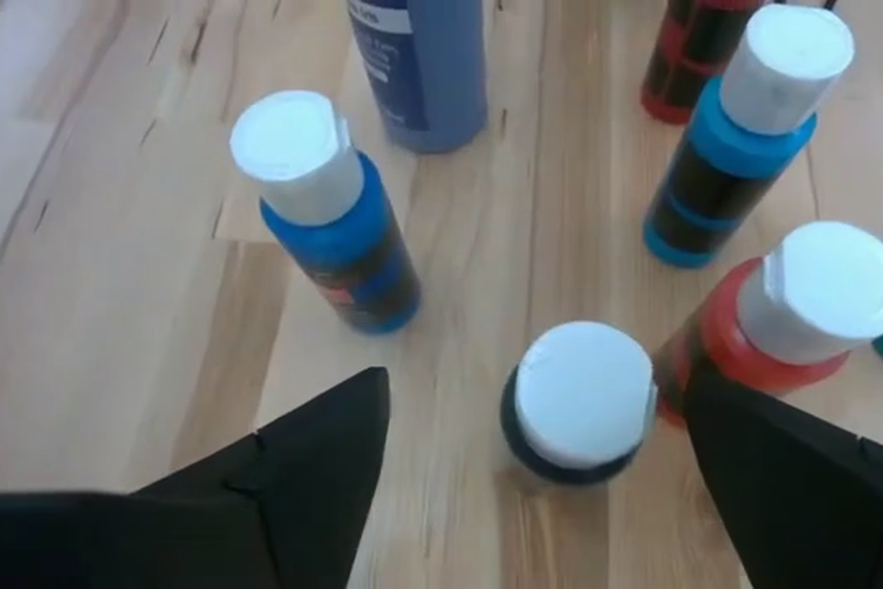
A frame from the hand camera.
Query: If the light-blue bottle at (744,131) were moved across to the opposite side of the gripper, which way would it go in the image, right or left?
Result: left
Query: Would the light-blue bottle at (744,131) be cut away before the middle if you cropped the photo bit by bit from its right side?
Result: yes
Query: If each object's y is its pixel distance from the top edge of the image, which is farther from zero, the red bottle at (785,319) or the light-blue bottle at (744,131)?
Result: the red bottle
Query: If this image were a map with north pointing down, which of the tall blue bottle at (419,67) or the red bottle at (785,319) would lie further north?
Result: the red bottle
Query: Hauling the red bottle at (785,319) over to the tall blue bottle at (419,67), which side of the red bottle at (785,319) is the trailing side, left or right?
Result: right
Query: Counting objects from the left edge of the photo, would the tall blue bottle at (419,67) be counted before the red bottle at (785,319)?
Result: yes
